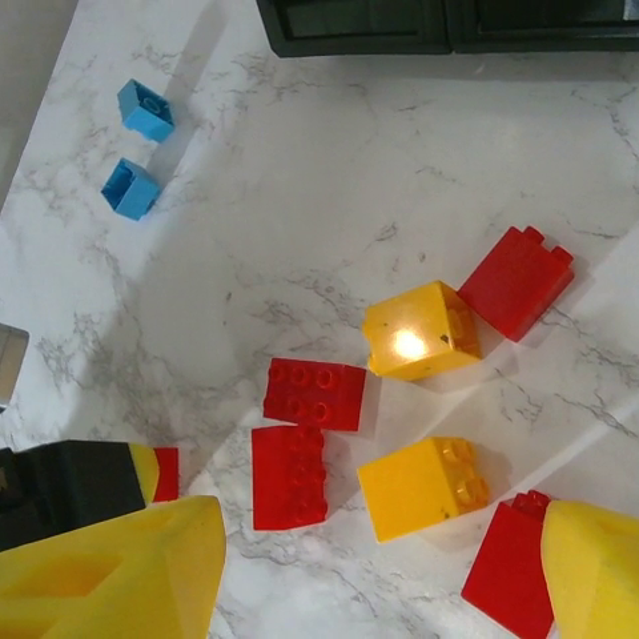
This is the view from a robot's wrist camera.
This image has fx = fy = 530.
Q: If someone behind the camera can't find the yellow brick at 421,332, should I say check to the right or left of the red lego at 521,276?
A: left
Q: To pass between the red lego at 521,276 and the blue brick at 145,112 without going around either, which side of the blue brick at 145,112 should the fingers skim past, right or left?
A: right
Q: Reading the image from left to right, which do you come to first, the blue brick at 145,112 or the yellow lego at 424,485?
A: the blue brick
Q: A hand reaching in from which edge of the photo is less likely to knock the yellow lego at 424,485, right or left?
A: left
